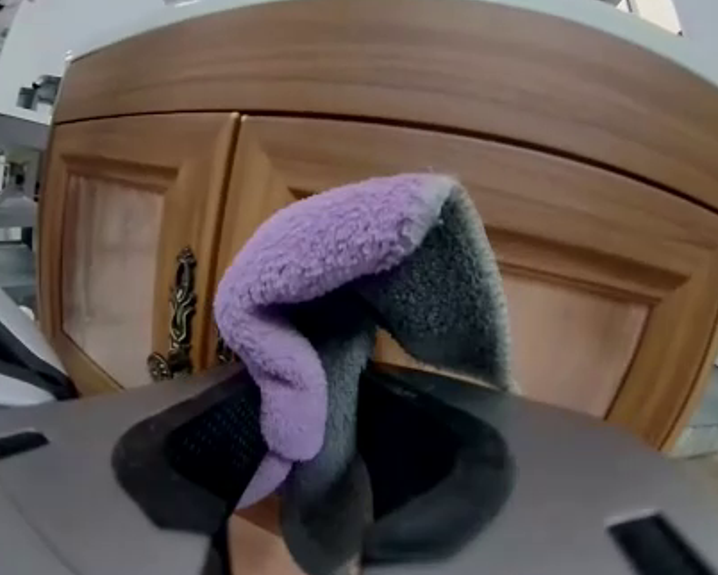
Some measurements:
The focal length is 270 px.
Guess how far point (397, 304) is from the lens. Use a full sentence. Answer: Point (397, 304) sits 8.4 cm from the camera.
Does point (116, 350) fall at a range of less than 8.2 cm from the camera? Answer yes or no. Answer: no
between point (318, 184) and point (99, 150) which is further from camera
Use a full sentence. Answer: Of point (318, 184) and point (99, 150), the more remote from the camera is point (99, 150).
How far off is point (440, 84) from whoever took this picture? Use a full sentence. Answer: In camera coordinates, point (440, 84) has a depth of 9.2 cm.
Please report the distance between the lens and point (311, 161). Use a full sentence. Answer: Point (311, 161) is at a depth of 10.8 cm.
What's the depth to point (422, 168)? Use a full sentence. Answer: In this image, the depth of point (422, 168) is roughly 10.2 cm.
